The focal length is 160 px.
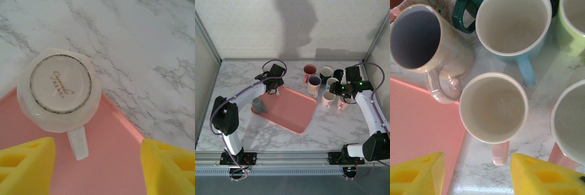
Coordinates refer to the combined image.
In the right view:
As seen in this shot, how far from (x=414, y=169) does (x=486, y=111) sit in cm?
18.8

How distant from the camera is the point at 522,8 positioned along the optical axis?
0.209m

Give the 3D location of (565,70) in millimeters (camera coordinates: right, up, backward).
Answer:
(122, 42, -257)

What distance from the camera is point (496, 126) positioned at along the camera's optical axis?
22.9 cm

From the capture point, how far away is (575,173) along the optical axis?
68 millimetres

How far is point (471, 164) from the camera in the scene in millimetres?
294

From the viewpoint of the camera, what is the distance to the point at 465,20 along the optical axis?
30.5cm

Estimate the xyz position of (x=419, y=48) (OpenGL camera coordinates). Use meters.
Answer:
(-0.114, 0.082, -0.261)

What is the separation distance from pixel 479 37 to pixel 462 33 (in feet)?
0.447

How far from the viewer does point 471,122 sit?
199mm

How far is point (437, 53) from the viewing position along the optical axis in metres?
0.189

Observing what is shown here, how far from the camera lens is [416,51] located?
0.839ft

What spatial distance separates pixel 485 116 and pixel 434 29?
0.158 m

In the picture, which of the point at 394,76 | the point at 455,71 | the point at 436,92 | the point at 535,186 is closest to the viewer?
the point at 535,186

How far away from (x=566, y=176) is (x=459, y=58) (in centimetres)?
20.9

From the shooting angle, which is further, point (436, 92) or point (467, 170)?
point (467, 170)

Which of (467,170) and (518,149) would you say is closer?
(518,149)
